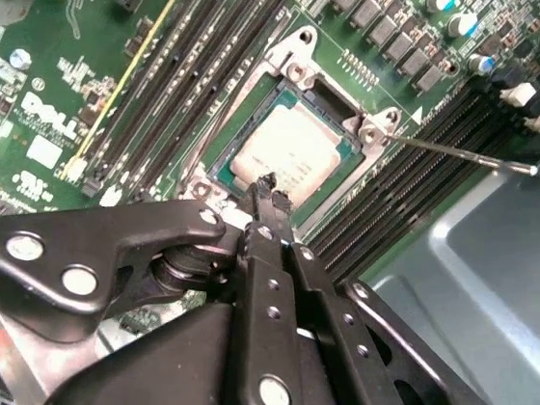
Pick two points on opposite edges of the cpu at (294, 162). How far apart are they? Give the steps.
Actual size ≈ 4.3 cm
Endpoints: (254, 131), (322, 184)
Size in pixels = sqrt((322 - 254)^2 + (184 - 131)^2) = 86 px
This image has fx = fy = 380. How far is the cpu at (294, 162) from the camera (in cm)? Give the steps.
Depth = focal length * actual size / size in pixels = 380 * 4.3 / 86 = 19.0 cm
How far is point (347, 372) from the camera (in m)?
0.078
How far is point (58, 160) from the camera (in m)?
0.187
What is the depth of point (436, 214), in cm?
20.9
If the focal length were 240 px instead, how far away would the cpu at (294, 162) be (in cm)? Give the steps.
Depth = focal length * actual size / size in pixels = 240 * 4.3 / 86 = 12.0 cm
